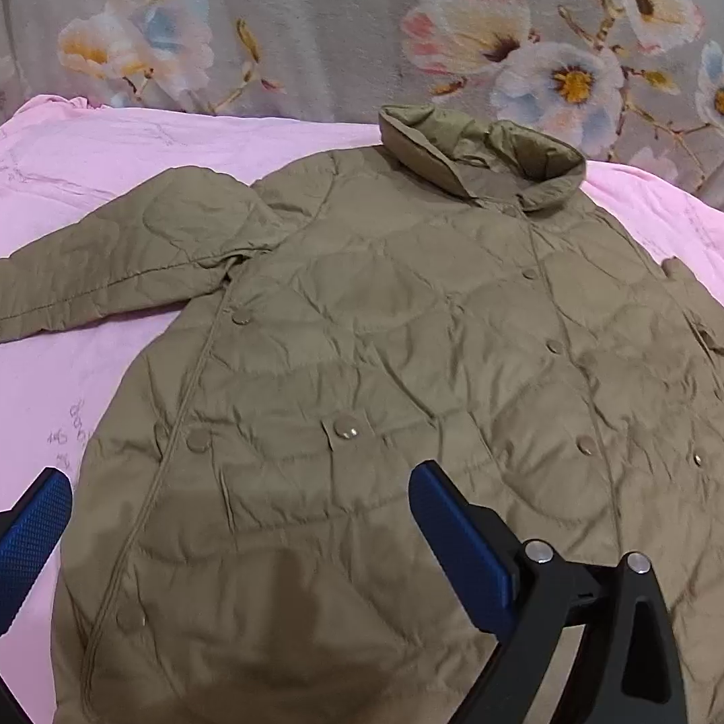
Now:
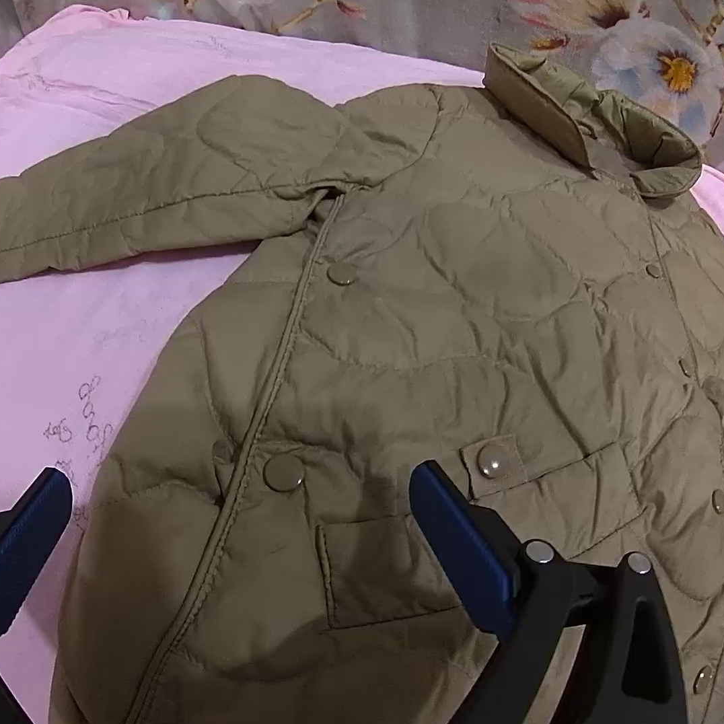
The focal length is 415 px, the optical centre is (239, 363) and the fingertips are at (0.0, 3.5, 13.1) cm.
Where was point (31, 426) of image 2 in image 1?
[37, 436]
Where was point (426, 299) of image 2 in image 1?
[300, 326]
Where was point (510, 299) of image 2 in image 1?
[367, 317]
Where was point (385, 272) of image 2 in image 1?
[271, 311]
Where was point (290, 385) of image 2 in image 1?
[201, 388]
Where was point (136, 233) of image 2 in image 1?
[103, 301]
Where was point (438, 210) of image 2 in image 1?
[321, 260]
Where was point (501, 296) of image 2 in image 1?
[360, 316]
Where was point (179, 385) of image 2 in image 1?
[134, 396]
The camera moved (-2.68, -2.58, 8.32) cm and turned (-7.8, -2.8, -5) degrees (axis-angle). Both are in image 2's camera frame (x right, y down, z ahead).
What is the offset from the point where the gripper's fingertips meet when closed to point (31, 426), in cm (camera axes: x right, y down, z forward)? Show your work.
Match in image 1: (37, 436)
Lens distortion: significant, but it mostly cancels in the depth
Corrected for the turn = (37, 436) rotated by (7.8, 2.8, 5) degrees = (61, 362)
Disparity in y = 362 - 426 = -64 px
Pixels from centre = 362 - 363 = -1 px
Depth = (focal length · move down - pixels from centre · move ahead) / disparity = (415 · (-2.58) - (-1) · 8.32) / (-64) = (-1070.7 - (-8.32)) / (-64) = -1062.38 / (-64) = 16.6 cm
Right of the camera ≈ -9.2 cm
Down from the camera ≈ 2.8 cm
From the fingertips = (right, down, depth) - fingertips = (-9.2, 2.8, 16.6) - (0.0, 3.5, 13.1) = (-9.2, -0.7, 3.5) cm
Between the fingers? no
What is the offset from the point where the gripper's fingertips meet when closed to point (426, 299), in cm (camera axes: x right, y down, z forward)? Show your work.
Match in image 1: (300, 326)
Lens distortion: too large to triangulate
Depth ≈ 16.1 cm
Right of the camera ≈ 7.9 cm
Down from the camera ≈ -2.7 cm
From the fingertips = (right, down, depth) - fingertips = (7.9, -2.7, 16.1) - (0.0, 3.5, 13.1) = (7.9, -6.2, 3.0) cm
Between the fingers? no
